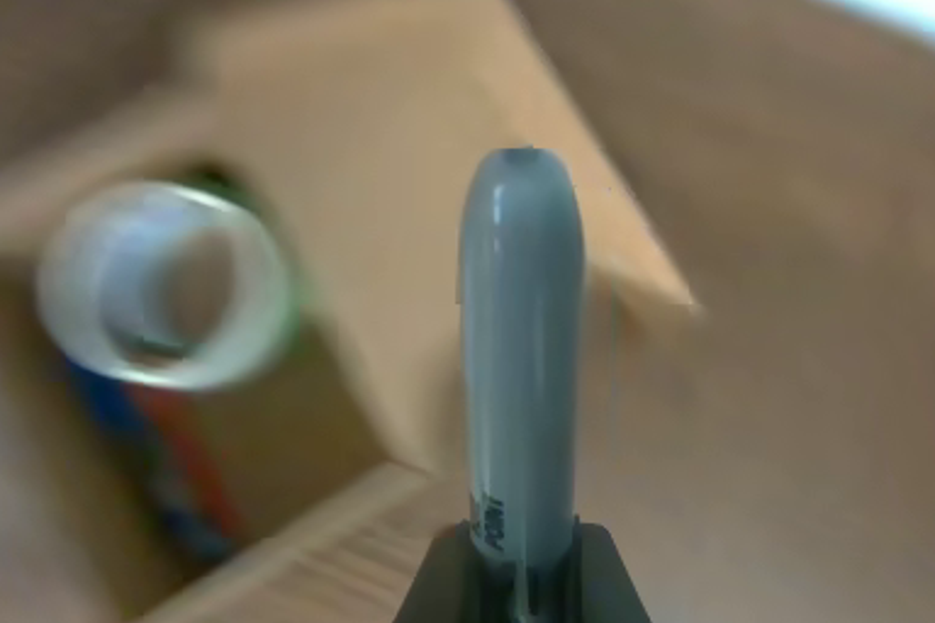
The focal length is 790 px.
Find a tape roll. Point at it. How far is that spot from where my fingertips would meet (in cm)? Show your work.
Where the fingertips would meet: at (524, 563), depth ≈ 9.5 cm
Tape roll: at (125, 237), depth ≈ 38.0 cm
Ahead = object depth - fingertip depth = 38.0 - 9.5 = 28.5 cm
Right of the fingertips ≈ -19.4 cm
Down from the fingertips ≈ -5.2 cm
Distance = sqrt(ahead^2 + right^2 + down^2) = sqrt(28.5^2 + (-19.4)^2 + (-5.2)^2) = 34.9 cm
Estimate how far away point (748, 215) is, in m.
0.45
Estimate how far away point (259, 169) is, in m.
0.35
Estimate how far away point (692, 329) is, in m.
0.43
